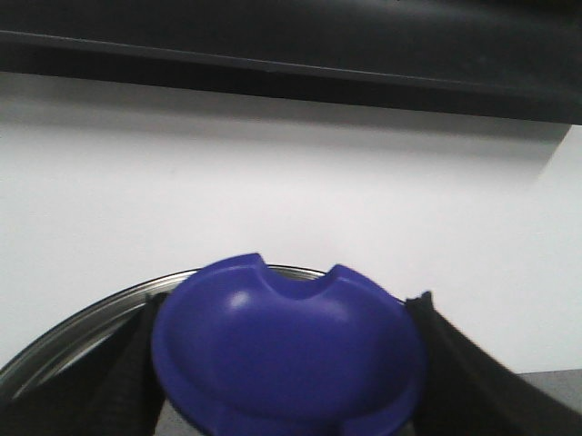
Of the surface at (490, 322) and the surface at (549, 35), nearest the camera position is the surface at (549, 35).
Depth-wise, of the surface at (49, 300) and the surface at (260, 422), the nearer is the surface at (260, 422).
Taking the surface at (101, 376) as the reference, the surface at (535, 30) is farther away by 29 centimetres.
